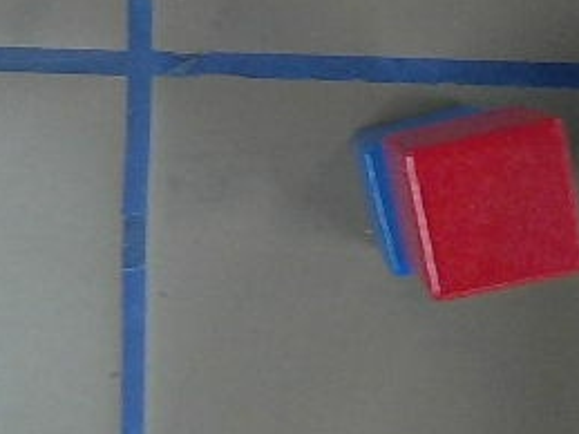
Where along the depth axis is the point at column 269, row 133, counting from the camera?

Roughly 418 mm

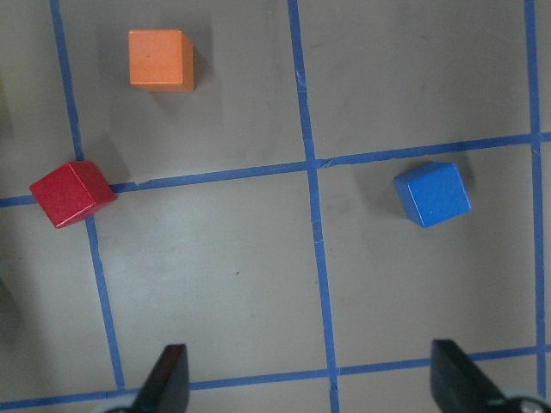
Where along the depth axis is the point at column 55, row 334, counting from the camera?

Roughly 457 mm

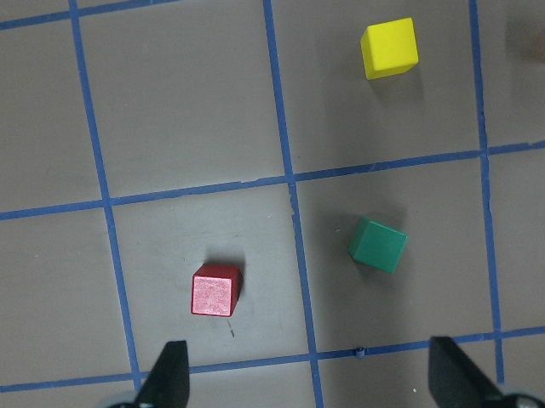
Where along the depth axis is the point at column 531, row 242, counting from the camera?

Roughly 495 mm

